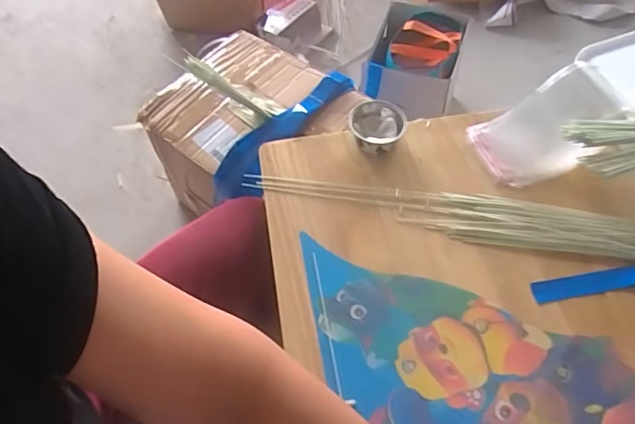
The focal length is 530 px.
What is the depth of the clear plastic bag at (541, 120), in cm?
74.9
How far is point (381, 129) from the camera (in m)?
0.762
